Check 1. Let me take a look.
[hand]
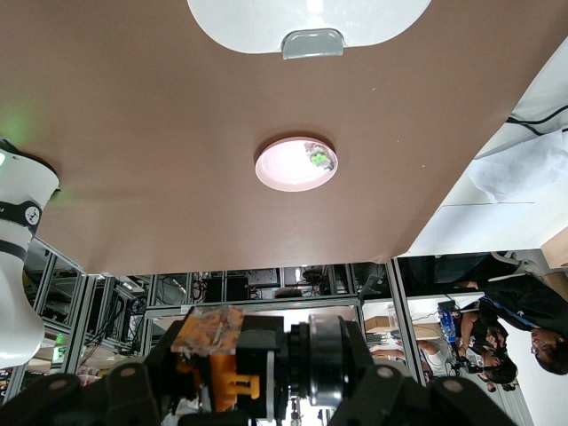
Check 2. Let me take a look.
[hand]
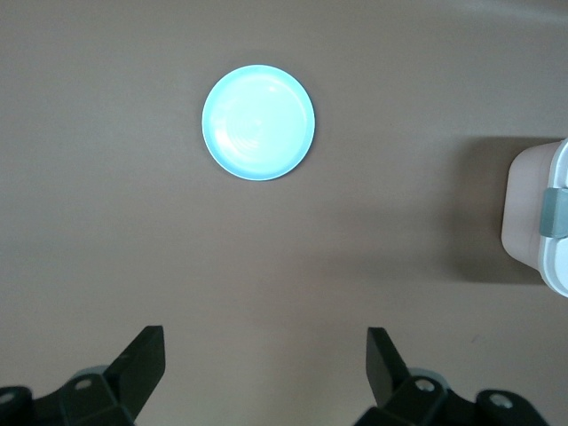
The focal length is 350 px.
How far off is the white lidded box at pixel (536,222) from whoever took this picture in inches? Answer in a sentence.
The distance from the camera to the white lidded box at pixel (536,222) comes out to 19.5 inches.

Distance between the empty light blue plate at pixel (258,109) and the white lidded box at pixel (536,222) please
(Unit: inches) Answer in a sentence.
From the empty light blue plate at pixel (258,109) to the white lidded box at pixel (536,222) it is 17.9 inches.

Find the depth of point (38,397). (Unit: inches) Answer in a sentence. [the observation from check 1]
Point (38,397) sits 3.8 inches from the camera.

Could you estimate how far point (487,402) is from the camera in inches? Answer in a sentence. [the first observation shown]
Point (487,402) sits 3.8 inches from the camera.

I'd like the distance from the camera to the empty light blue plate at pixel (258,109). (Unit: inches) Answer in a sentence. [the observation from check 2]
From the lens, the empty light blue plate at pixel (258,109) is about 22.3 inches away.

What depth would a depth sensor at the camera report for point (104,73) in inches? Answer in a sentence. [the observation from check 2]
From the lens, point (104,73) is about 22.4 inches away.

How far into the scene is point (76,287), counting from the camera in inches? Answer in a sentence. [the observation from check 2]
The estimated depth of point (76,287) from the camera is 24.4 inches.

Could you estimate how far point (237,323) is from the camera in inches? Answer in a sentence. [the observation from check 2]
The depth at point (237,323) is 24.7 inches.

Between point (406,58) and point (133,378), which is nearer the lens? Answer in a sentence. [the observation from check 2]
Of point (133,378) and point (406,58), the lower depth value goes to point (133,378).

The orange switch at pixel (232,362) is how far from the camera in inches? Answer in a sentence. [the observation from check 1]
In camera coordinates, the orange switch at pixel (232,362) has a depth of 4.6 inches.

